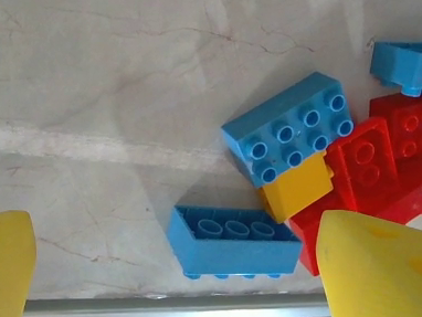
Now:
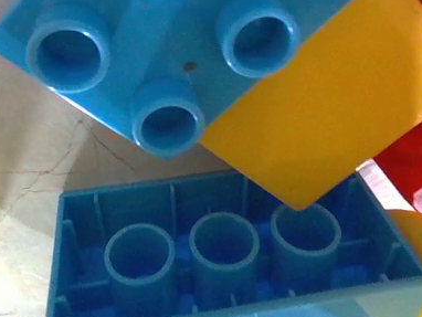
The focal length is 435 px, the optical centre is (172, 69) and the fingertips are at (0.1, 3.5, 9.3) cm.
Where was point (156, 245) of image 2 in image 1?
[215, 226]
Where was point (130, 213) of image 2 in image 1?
[202, 215]
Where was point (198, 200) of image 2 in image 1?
[223, 216]
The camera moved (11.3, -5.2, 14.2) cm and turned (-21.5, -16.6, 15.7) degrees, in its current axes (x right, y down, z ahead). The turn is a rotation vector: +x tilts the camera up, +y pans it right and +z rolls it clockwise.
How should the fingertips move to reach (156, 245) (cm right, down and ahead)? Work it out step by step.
In image 1: (215, 226)
Lens distortion: small
With the camera's turn undone = (215, 226) rotated by (21.5, 16.6, -15.7) degrees = (364, 27)
Disparity in y = 27 - 245 = -218 px
Pixels from centre = 27 - 69 = -42 px
Depth = (focal length * move down - pixels from centre * move ahead) / disparity = (435 * (-5.2) - (-42) * 14.2) / (-218) = (-2262 - (-596.4)) / (-218) = -1665.6 / (-218) = 7.6 cm
Right of the camera = (x - centre x) * depth / focal length = (156 - 172) * 7.6 / 435 = -0.3 cm
Down from the camera = (y - centre y) * depth / focal length = (245 - 69) * 7.6 / 435 = 3.1 cm
Offset = (right, down, depth) - fingertips = (-0.3, 3.1, 7.6) - (0.1, 3.5, 9.3) = (-0.4, -0.4, -1.7) cm
Between the fingers? maybe
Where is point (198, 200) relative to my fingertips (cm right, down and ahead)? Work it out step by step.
In image 1: (223, 216)
Lens distortion: small
With the camera's turn undone = (223, 216) rotated by (21.5, 16.6, -15.7) degrees = (371, 16)
Disparity in y = 16 - 200 = -184 px
Pixels from centre = 16 - 69 = -53 px
Depth = (focal length * move down - pixels from centre * move ahead) / disparity = (435 * (-5.2) - (-53) * 14.2) / (-184) = (-2262 - (-752.6)) / (-184) = -1509.4 / (-184) = 8.2 cm
Right of the camera = (x - centre x) * depth / focal length = (198 - 172) * 8.2 / 435 = 0.5 cm
Down from the camera = (y - centre y) * depth / focal length = (200 - 69) * 8.2 / 435 = 2.5 cm
Offset = (right, down, depth) - fingertips = (0.5, 2.5, 8.2) - (0.1, 3.5, 9.3) = (0.4, -1.0, -1.1) cm
Between the fingers? maybe
